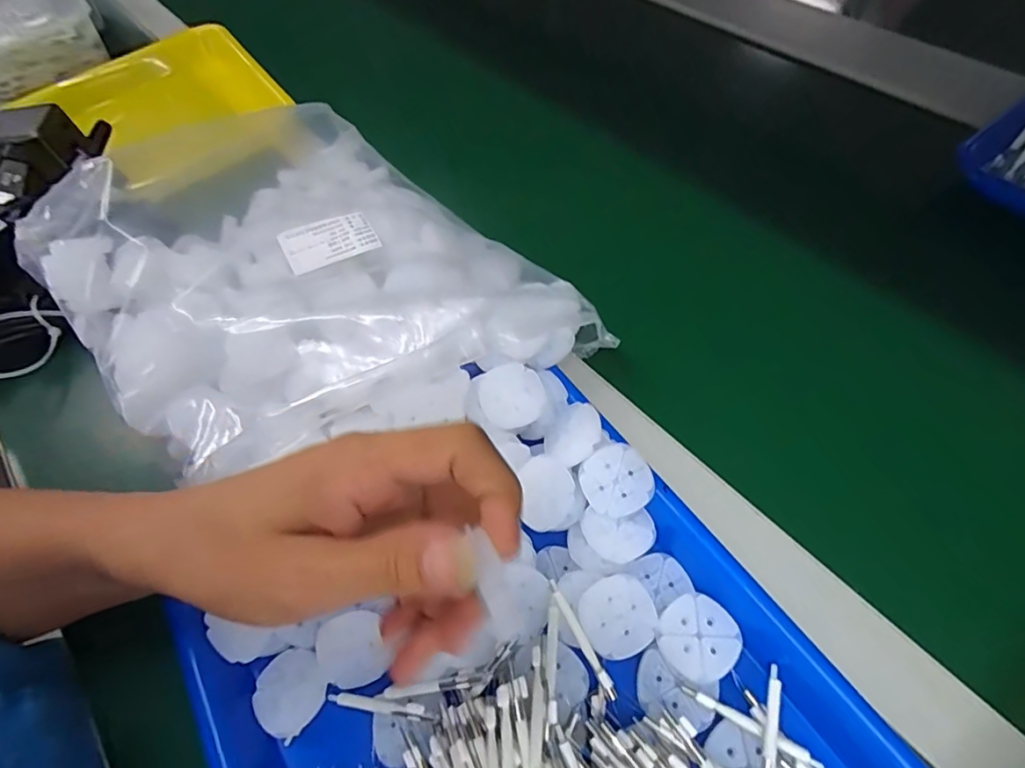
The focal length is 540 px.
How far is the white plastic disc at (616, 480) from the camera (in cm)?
28.0
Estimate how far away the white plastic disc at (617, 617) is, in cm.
25.9
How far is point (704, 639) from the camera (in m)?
0.251
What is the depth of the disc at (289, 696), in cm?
26.8
